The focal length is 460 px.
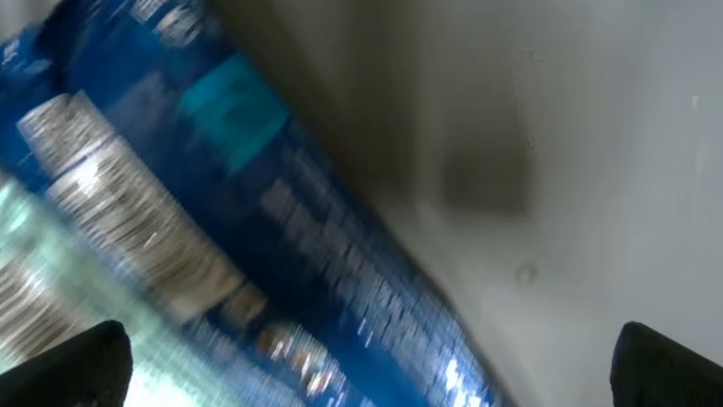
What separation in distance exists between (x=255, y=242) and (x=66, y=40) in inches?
2.30

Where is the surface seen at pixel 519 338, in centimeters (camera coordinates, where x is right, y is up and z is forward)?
(5.1, -4.4, 14.9)

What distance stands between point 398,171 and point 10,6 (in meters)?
0.108

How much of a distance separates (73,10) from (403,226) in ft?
0.323

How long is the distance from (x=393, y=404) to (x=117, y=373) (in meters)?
0.072

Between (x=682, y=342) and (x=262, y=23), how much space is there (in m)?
0.165

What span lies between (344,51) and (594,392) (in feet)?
0.452

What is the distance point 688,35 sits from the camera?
0.116m

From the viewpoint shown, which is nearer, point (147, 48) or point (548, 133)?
point (147, 48)

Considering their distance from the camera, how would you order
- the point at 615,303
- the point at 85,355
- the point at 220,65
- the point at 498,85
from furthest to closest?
1. the point at 615,303
2. the point at 498,85
3. the point at 220,65
4. the point at 85,355

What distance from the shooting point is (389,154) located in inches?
5.21

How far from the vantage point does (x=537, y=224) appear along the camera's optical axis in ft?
0.452

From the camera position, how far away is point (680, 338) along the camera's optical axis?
5.90 inches

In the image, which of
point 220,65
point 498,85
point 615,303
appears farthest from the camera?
point 615,303

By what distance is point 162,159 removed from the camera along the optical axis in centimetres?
9.8

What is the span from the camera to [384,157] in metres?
0.133

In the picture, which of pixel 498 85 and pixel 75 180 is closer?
pixel 75 180

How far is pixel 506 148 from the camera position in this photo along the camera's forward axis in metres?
0.132

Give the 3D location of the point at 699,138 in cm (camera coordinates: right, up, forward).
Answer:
(9.5, 1.8, 12.6)

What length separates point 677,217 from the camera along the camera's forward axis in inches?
5.30

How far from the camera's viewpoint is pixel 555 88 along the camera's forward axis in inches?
4.84

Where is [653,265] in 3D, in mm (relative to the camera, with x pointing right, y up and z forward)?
(90, -19, 140)

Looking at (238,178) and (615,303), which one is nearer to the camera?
(238,178)
